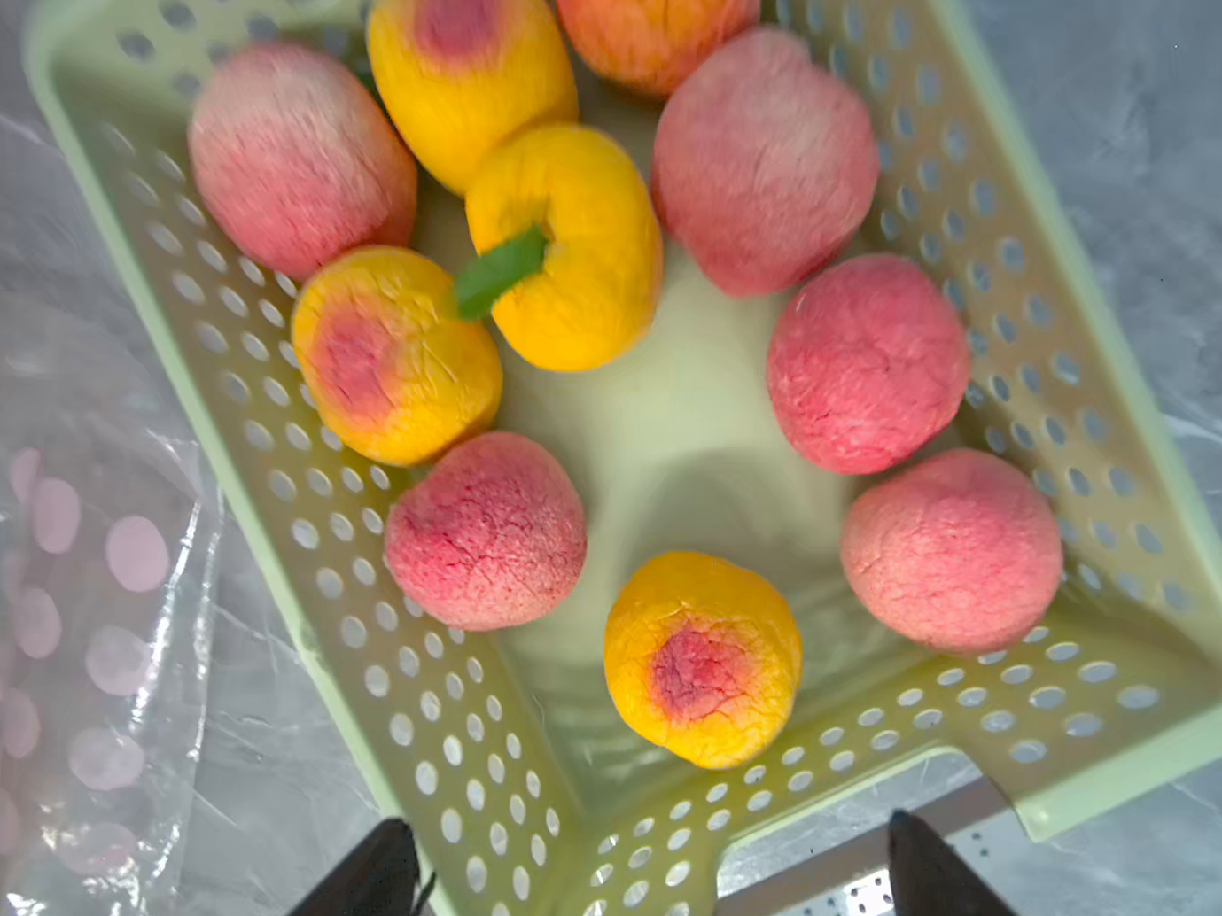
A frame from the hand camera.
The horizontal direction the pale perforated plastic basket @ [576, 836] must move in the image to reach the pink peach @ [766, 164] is right.
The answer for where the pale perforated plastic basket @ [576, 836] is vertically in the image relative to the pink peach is down.
